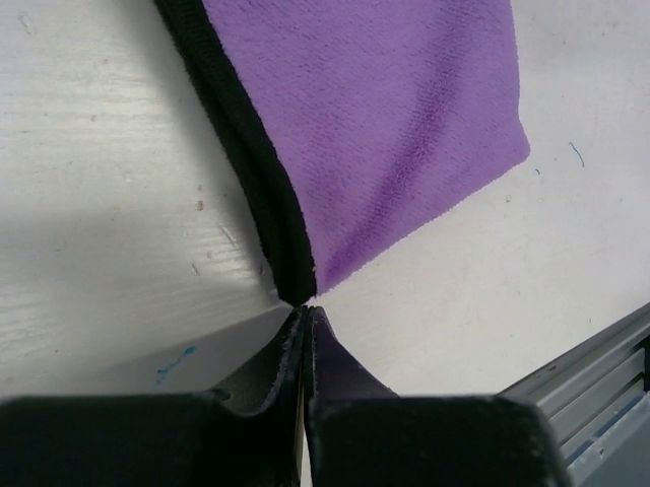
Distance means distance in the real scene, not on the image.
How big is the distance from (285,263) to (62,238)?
0.216 feet

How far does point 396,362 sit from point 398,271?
4.4cm

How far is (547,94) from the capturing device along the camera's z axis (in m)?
0.226

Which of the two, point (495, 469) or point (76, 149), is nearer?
point (495, 469)

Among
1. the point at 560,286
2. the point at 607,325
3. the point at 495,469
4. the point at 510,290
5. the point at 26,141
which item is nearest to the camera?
the point at 495,469

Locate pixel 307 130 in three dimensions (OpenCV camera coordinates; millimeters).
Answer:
(-8, -38, 130)

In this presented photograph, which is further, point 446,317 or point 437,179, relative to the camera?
point 446,317

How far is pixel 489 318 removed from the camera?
0.220 metres

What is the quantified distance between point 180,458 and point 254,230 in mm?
113

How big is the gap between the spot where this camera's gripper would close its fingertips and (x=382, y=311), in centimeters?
4.2

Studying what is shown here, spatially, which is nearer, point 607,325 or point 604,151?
point 604,151

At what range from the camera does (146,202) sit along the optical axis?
0.120m

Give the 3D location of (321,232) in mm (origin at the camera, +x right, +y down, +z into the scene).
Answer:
(-4, -5, 138)

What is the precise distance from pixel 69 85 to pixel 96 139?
0.015m

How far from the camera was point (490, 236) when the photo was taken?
21.1 centimetres

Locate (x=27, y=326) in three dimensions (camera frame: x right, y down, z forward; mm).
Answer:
(-84, 22, 108)

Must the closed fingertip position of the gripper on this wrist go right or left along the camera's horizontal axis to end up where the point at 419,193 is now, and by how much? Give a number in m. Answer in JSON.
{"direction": "right", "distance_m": 0.043}

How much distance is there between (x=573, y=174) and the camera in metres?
0.250

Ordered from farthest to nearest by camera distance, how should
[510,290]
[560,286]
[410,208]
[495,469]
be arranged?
[560,286] → [510,290] → [410,208] → [495,469]

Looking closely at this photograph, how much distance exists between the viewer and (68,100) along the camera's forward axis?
10.7 centimetres

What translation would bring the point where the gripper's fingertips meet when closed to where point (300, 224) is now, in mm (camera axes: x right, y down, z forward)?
(-2, -32, -17)

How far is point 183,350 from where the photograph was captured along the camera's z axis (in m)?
0.132

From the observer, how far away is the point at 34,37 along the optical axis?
0.102 metres

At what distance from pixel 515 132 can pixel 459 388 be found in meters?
0.134

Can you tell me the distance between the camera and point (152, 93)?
4.64 inches

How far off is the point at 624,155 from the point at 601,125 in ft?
0.135

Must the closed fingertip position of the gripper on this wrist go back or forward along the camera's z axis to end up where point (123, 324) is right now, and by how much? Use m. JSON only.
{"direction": "back", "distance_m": 0.027}
